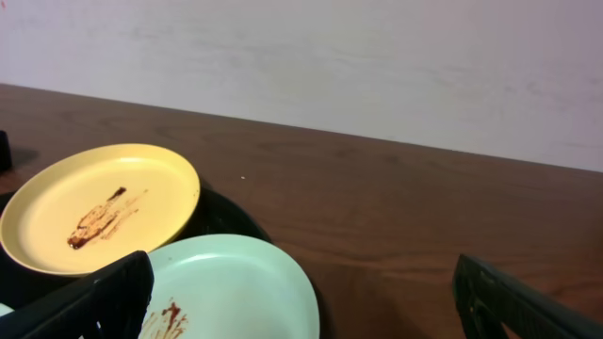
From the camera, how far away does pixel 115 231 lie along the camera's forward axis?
0.324 m

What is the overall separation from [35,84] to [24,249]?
1.922ft

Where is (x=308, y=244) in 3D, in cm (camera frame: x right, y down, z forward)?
(1.1, 8.8, 35.2)

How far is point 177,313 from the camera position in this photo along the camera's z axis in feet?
0.818

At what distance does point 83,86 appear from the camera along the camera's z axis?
2.192 feet

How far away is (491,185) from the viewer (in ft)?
1.626

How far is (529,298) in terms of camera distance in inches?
2.54

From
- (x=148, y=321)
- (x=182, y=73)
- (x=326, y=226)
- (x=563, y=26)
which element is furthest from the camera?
(x=182, y=73)

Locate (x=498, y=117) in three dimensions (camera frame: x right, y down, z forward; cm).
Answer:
(35.4, -9.0, 53.6)

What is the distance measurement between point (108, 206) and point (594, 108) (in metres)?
0.740

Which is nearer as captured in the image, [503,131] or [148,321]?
[148,321]

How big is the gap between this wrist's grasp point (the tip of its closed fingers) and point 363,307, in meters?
0.219

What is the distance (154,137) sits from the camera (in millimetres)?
569

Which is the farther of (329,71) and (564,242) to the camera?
(329,71)

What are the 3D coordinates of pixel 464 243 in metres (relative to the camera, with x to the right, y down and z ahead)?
(0.202, 0.092, 0.370)

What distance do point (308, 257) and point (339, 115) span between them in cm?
32.8

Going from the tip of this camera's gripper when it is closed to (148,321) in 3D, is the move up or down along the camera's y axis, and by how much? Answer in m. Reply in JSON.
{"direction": "down", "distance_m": 0.089}

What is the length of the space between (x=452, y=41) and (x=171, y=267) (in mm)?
520

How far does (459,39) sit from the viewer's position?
492 mm

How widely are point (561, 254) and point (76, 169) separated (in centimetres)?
59.9

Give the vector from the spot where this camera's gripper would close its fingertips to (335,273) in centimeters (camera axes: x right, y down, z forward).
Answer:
(3.9, 7.5, 22.2)

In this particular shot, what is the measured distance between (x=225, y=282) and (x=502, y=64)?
0.534 m

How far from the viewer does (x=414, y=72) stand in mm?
527

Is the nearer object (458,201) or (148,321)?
(148,321)

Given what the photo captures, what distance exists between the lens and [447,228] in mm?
393

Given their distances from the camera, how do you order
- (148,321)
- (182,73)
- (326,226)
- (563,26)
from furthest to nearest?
(182,73)
(563,26)
(326,226)
(148,321)

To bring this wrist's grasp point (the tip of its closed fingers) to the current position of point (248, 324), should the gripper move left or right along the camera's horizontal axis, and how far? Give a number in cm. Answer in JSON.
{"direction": "left", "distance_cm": 4.0}
